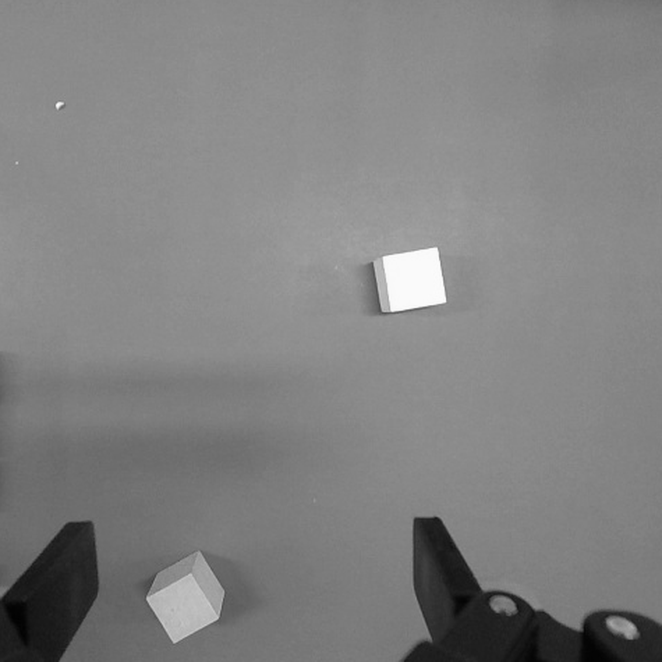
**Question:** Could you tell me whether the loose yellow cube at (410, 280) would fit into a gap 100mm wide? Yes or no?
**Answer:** yes

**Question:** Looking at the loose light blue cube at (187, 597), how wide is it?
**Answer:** I'd estimate 78mm.

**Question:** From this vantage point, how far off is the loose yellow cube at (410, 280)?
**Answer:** Depth: 555mm.

